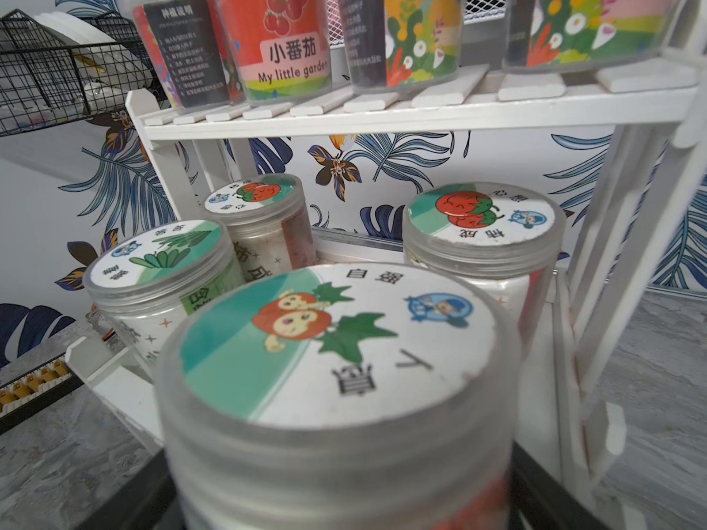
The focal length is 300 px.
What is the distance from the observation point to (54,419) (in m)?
0.348

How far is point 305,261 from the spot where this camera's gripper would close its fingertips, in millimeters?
175

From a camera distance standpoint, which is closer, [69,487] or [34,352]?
[69,487]

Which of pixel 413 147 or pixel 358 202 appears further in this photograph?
pixel 358 202

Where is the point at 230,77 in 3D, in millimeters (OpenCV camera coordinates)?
(-82, -116, 192)

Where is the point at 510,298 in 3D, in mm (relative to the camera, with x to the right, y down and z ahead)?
(79, 16, 153)

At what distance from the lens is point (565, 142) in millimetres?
403

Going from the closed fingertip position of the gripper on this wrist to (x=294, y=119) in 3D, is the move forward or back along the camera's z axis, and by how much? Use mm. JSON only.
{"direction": "forward", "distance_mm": 49}

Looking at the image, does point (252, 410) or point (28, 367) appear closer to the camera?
point (252, 410)

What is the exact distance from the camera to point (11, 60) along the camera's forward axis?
0.374m

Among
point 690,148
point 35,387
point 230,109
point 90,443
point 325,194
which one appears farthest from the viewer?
point 325,194

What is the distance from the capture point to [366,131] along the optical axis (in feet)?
0.434

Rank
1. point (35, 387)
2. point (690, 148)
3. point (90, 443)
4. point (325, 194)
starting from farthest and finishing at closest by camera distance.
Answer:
point (325, 194), point (35, 387), point (90, 443), point (690, 148)

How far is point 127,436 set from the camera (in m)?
0.322

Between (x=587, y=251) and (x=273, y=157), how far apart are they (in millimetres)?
597

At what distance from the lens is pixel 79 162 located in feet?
1.649

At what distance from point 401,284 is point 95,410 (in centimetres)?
44.9

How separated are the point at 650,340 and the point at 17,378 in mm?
794

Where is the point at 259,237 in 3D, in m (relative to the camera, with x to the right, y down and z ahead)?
(-0.071, -0.020, 0.222)

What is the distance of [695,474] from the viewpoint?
0.823 ft

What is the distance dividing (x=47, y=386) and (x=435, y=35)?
0.542 meters

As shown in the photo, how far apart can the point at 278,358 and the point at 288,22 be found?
0.155m

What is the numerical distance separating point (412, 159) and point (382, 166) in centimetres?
5.8

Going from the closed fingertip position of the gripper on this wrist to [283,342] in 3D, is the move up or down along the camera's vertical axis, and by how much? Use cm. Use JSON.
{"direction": "up", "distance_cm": 3.3}

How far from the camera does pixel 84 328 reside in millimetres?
473

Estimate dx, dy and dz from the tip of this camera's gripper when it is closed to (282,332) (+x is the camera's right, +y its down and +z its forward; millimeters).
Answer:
(-15, -34, -26)

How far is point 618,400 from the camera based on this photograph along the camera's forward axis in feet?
0.988
